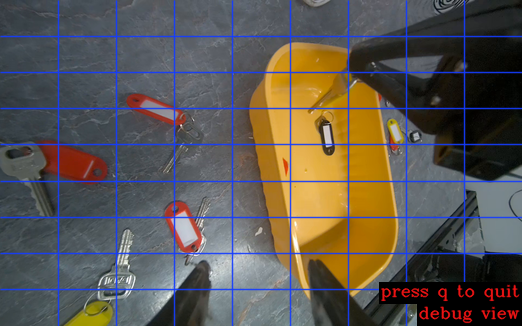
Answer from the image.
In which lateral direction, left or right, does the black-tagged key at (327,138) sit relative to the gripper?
Right
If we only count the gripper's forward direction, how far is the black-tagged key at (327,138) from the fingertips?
About 19.3 cm
